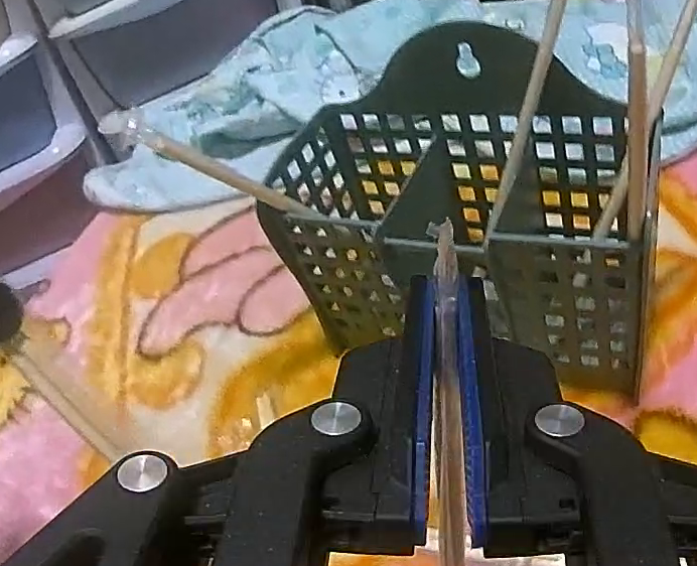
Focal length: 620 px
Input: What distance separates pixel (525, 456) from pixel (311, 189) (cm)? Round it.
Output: Roughly 25 cm
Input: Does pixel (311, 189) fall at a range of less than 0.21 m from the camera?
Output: Nope
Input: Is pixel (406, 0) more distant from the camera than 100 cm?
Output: Nope
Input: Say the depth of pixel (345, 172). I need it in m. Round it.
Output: Roughly 0.34 m
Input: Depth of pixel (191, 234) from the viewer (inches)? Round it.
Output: Roughly 19 in
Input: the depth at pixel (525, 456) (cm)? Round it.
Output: Roughly 8 cm
